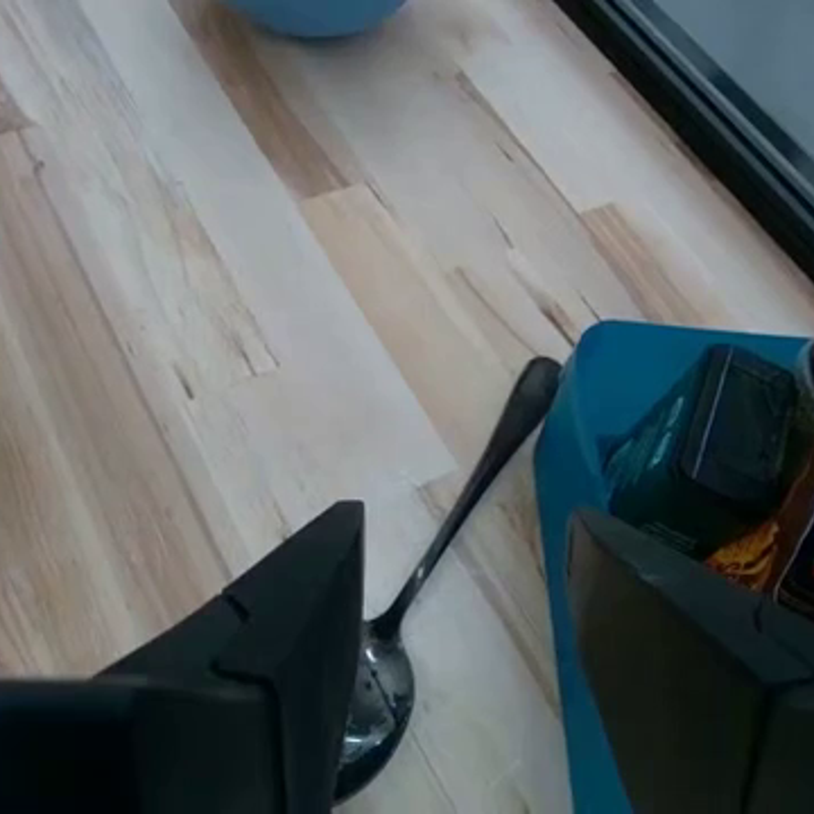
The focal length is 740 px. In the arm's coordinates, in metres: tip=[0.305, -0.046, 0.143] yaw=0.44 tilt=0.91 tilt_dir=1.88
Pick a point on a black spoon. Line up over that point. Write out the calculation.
Black spoon: pixel (383, 702)
Where the gripper would land: (353, 708)
Gap right in the image ≈ 0.008 m
Gap up in the image ≈ 0.000 m
Image right, in the arm's axes = (cos(yaw), sin(yaw)) = (cos(0.44), sin(0.44)) = (0.905, 0.426)
Image up, in the arm's axes = (-sin(yaw), cos(yaw)) = (-0.426, 0.905)
Move = gap right * image right + gap up * image up = 0.008 * (0.905, 0.426) + 0.000 * (-0.426, 0.905) = (0.007, 0.003) m
Target = tip + move = (0.305, -0.046) + (0.007, 0.003) = (0.312, -0.043) m
Distance to move = sqrt(0.007^2 + 0.003^2) = 0.008 m
Lined up already (within 0.02 m)? 0.008 < 0.02, so yes
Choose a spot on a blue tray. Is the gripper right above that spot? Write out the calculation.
Blue tray: pixel (634, 358)
Where the gripper would land: (353, 708)
Gap right in the image ≈ 0.092 m
Gap up in the image ≈ 0.113 m
Image right, in the arm's axes = (cos(yaw), sin(yaw)) = (cos(0.44), sin(0.44)) = (0.905, 0.426)
Image up, in the arm's axes = (-sin(yaw), cos(yaw)) = (-0.426, 0.905)
Move = gap right * image right + gap up * image up = 0.092 * (0.905, 0.426) + 0.113 * (-0.426, 0.905) = (0.035, 0.141) m
Target = tip + move = (0.305, -0.046) + (0.035, 0.141) = (0.340, 0.095) m
Distance to move = sqrt(0.035^2 + 0.141^2) = 0.145 m
Lined up (within 0.02 m)? 0.145 >= 0.02, so no
